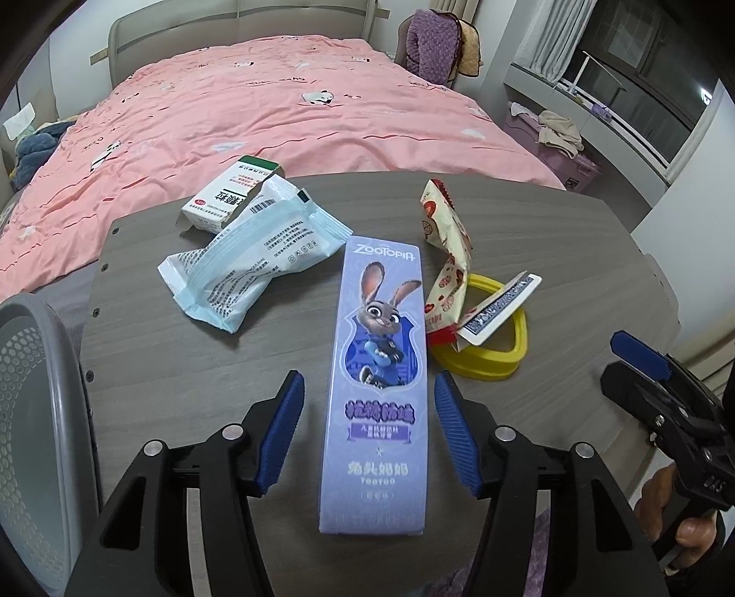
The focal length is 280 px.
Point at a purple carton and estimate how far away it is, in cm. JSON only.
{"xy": [373, 467], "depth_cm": 9.6}
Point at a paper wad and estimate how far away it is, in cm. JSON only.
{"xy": [445, 231], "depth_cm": 15.5}
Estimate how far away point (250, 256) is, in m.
0.141
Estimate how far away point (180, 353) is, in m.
0.136
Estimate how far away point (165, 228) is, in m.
0.176
